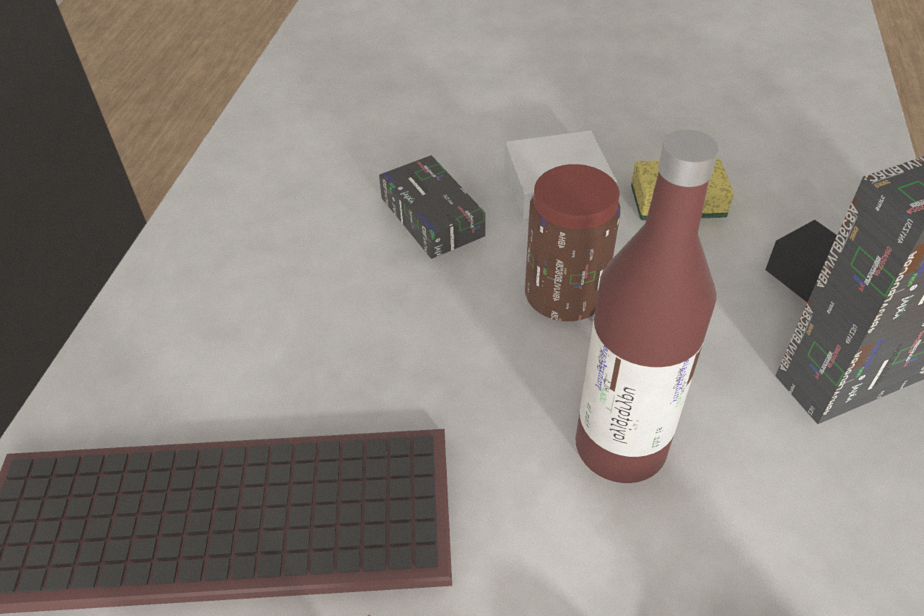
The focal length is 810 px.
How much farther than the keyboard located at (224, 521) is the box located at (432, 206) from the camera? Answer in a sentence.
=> The box located at (432, 206) sits deeper in the scene than the keyboard located at (224, 521), by 212 millimeters.
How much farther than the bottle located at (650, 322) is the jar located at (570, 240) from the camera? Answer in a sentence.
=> The jar located at (570, 240) sits deeper in the scene than the bottle located at (650, 322), by 171 millimeters.
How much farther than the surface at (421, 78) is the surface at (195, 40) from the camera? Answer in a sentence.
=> The surface at (195, 40) sits deeper in the scene than the surface at (421, 78), by 1920 millimeters.
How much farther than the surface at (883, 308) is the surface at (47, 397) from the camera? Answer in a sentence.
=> The surface at (47, 397) sits deeper in the scene than the surface at (883, 308), by 140 millimeters.
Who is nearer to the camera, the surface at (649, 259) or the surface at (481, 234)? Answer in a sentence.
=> Comparing the surface at (649, 259) with the surface at (481, 234), the nearer to the camera is the surface at (649, 259).
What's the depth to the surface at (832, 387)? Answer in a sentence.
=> Relative to the camera, the surface at (832, 387) sits at a depth of 648 millimeters.
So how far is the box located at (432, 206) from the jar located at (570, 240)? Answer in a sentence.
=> The straight-line distance between the box located at (432, 206) and the jar located at (570, 240) is 195 millimeters.
